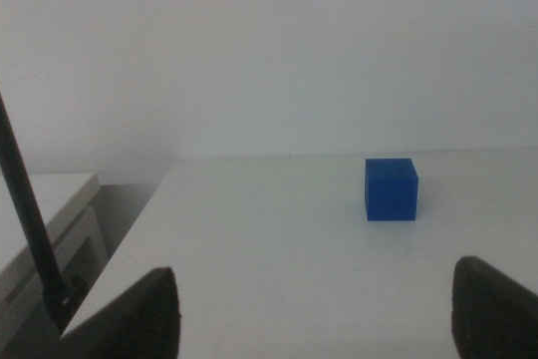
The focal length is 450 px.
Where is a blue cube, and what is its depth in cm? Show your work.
Pixel: (392, 187)
Endpoints: (391, 159), (391, 220)
Size in the image = 220 − 159 = 61 px
Real size ≈ 6.9 cm
Distance from the camera = focal length × real size / size in the image = 450 × 6.9 / 61 = 50.9 cm
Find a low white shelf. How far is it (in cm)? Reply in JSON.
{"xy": [62, 197], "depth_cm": 57.9}
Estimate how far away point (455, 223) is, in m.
0.471
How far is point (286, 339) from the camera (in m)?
0.343
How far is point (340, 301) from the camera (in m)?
0.376
